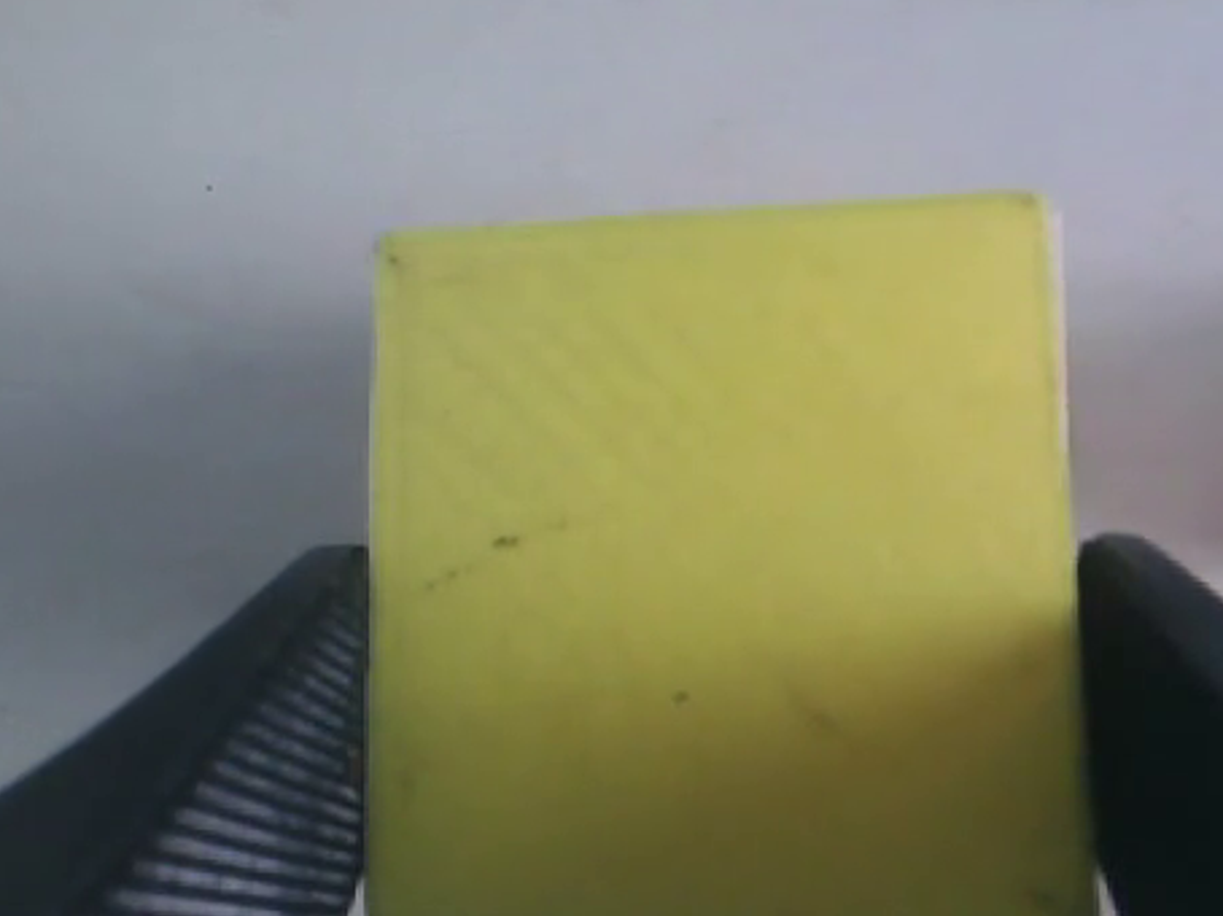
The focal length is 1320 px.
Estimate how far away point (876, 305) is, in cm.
11.1
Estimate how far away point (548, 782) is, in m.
0.108
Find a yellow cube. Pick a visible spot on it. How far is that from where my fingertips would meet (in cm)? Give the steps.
Where the fingertips would meet: at (726, 642), depth ≈ 12.0 cm
Yellow cube: at (728, 666), depth ≈ 10.8 cm
Forward = object depth - fingertip depth = 10.8 - 12.0 = -1.2 cm
Right of the fingertips ≈ 0.0 cm
Down from the fingertips ≈ -0.1 cm
Straight-line distance = √(forward² + right² + down²) = √((-1.2)² + 0.0² + (-0.1)²) = 1.2 cm
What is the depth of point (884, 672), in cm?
10.6
